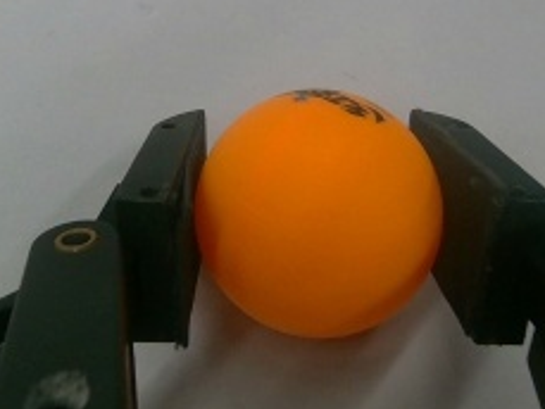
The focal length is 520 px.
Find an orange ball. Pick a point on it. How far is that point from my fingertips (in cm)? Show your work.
Where the fingertips would meet: pixel (300, 156), depth ≈ 11.2 cm
Orange ball: pixel (320, 208), depth ≈ 6.7 cm
Forward = object depth - fingertip depth = 6.7 - 11.2 = -4.5 cm
Right of the fingertips ≈ -0.1 cm
Down from the fingertips ≈ 0.6 cm
Distance = sqrt(forward^2 + right^2 + down^2) = sqrt((-4.5)^2 + (-0.1)^2 + 0.6^2) = 4.5 cm
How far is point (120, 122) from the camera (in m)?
0.121
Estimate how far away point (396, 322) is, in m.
0.099
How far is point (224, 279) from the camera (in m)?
0.075
